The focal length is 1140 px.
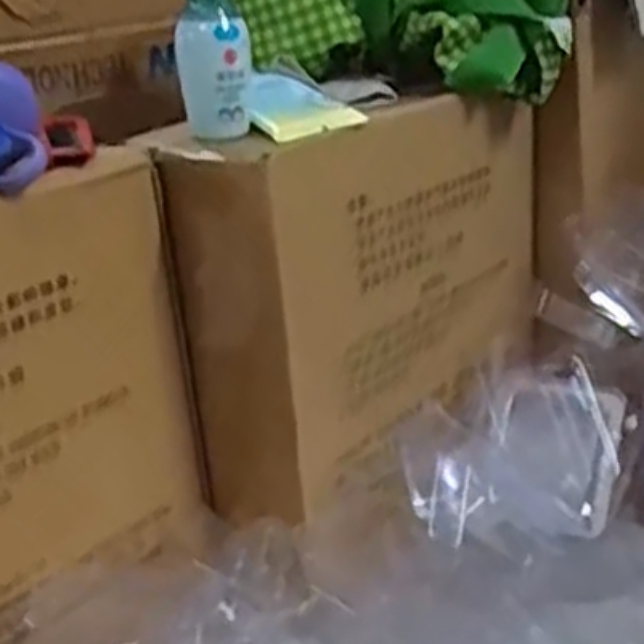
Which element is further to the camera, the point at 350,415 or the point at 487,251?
the point at 487,251

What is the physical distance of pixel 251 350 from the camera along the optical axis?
620 millimetres

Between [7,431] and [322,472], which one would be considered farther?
[322,472]

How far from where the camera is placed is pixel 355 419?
667mm

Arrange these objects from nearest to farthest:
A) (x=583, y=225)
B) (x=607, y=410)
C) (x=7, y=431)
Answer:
(x=7, y=431)
(x=607, y=410)
(x=583, y=225)

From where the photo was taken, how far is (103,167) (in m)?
0.579

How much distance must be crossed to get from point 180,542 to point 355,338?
154 mm

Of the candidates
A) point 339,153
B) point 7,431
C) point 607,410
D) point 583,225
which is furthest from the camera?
point 583,225

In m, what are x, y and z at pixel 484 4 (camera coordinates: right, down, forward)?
(0.097, -0.190, 0.690)

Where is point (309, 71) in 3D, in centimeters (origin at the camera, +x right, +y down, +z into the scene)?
(-0.8, -15.7, 72.2)

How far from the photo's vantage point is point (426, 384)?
730 millimetres

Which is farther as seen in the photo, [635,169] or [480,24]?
[635,169]

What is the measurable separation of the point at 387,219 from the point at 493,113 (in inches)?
5.55

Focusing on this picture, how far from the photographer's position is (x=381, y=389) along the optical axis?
68.3cm

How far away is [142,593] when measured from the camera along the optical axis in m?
0.625

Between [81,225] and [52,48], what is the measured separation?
11.39 inches

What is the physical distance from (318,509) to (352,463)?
0.131 feet

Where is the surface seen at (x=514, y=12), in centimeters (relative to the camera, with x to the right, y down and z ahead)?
(11.7, -18.8, 69.8)

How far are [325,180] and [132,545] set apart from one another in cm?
22.6

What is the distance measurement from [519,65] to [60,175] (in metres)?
0.303

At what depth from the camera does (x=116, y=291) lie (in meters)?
0.593

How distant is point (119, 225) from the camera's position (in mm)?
584

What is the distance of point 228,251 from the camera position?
60.2 cm
